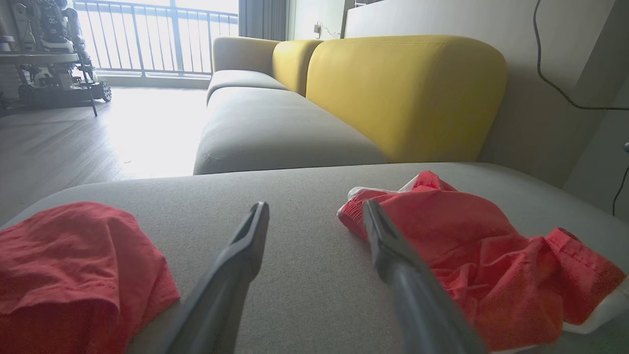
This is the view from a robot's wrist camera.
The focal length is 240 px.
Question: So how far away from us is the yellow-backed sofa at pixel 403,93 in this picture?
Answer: 729 mm

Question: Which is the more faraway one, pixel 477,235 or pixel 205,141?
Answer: pixel 205,141

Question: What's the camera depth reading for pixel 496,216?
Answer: 303 mm

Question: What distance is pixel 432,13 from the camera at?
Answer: 990 mm

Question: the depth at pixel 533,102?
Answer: 662 mm

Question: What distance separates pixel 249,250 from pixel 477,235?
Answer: 305 mm

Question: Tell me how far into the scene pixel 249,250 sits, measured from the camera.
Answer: 76 mm

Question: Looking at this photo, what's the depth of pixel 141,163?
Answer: 1268 mm

